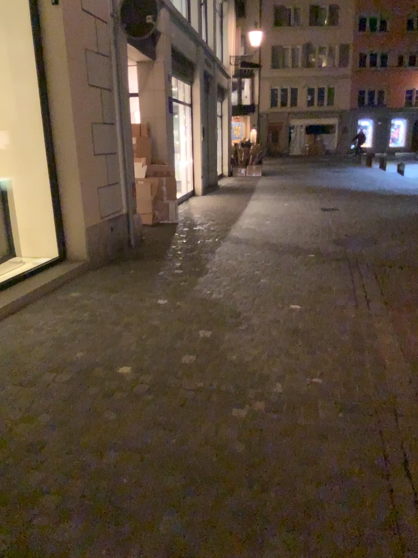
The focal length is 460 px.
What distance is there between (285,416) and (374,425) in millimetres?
451

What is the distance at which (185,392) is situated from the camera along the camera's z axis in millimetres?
2637

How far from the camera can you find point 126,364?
2.96m

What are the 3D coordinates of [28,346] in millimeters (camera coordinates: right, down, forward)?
(-1245, 510, 3176)

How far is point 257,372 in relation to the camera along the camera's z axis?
112 inches

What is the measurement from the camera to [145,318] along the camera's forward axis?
3711 millimetres

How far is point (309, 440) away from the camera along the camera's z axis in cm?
221

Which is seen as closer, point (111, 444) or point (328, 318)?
point (111, 444)

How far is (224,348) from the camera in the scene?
319 cm

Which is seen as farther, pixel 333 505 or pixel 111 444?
pixel 111 444

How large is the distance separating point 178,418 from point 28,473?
2.46 feet

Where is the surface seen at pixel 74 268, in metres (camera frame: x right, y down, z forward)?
(-1.44, -0.05, 4.93)

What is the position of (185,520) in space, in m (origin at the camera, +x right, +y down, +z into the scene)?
(-0.09, 0.93, 1.73)

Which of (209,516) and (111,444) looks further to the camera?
(111,444)

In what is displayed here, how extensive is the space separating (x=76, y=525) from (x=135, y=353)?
146 cm

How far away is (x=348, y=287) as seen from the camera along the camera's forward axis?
4.50m

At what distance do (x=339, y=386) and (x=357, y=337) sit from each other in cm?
76

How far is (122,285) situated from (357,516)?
319 centimetres

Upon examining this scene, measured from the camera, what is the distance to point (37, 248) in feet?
16.0

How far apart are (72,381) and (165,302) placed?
56.6 inches

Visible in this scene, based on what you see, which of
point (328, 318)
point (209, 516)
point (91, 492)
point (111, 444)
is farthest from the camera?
point (328, 318)

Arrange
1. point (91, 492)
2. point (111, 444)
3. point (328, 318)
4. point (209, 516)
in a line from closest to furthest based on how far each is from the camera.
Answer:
point (209, 516), point (91, 492), point (111, 444), point (328, 318)

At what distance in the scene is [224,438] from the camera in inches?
87.6
